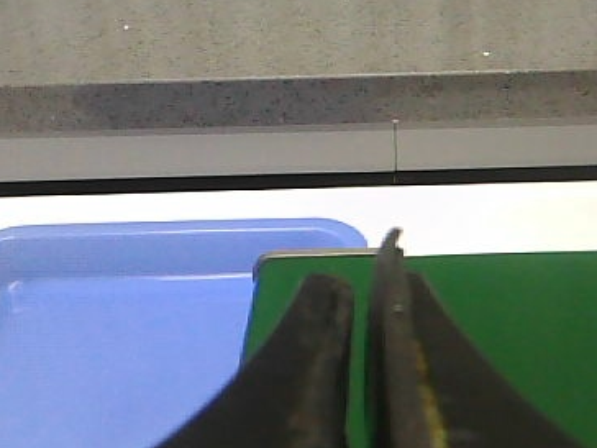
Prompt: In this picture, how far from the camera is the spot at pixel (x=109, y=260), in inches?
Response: 21 inches

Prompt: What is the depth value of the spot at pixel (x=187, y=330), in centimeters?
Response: 50 centimeters

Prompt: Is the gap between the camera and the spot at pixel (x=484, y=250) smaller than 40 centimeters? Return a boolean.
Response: false

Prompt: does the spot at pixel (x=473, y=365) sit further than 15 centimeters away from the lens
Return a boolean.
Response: false

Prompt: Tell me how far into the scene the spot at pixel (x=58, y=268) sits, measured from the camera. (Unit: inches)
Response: 22 inches

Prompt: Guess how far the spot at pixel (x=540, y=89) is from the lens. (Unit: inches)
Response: 22 inches

